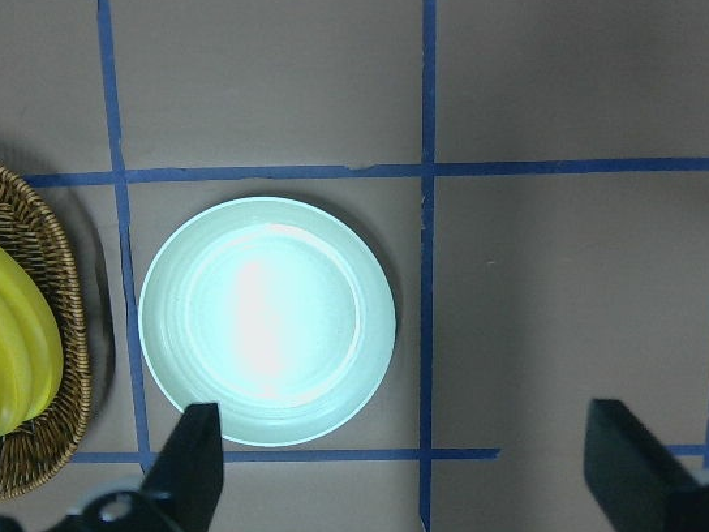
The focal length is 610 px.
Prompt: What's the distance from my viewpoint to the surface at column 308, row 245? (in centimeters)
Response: About 46.9 cm

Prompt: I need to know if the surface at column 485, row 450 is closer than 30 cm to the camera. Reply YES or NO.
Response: NO

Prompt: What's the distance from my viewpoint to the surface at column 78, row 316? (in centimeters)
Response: About 45.6 cm

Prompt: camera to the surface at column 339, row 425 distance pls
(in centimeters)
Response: About 48.3 cm

